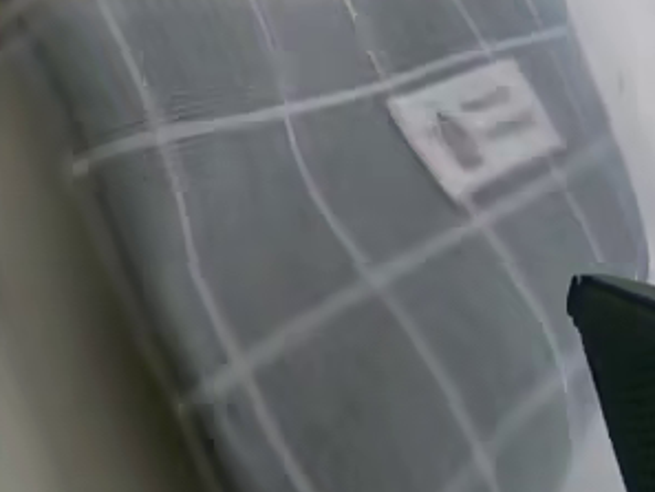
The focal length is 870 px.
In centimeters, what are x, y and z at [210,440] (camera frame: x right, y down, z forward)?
(-1.5, 2.4, 10.8)

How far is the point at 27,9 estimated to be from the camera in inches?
4.24

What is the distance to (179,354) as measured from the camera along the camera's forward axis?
10.8cm

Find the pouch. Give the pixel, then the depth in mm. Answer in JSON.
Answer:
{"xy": [369, 296], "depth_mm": 146}

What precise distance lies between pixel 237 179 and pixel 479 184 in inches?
3.29

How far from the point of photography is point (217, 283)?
11.6 cm

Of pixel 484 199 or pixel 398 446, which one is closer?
pixel 398 446

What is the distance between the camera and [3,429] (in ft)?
0.341

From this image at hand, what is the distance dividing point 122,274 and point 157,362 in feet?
0.040

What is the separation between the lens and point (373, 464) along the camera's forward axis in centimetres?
12.8

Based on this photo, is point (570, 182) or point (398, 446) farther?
point (570, 182)

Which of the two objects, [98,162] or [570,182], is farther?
[570,182]

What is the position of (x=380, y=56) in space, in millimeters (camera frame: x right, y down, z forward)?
(10, -39, 182)

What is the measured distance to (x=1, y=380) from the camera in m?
0.106

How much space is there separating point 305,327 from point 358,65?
0.066m

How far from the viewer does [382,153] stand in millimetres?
170

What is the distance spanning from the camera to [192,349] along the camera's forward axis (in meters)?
0.109

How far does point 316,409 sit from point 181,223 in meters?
0.032
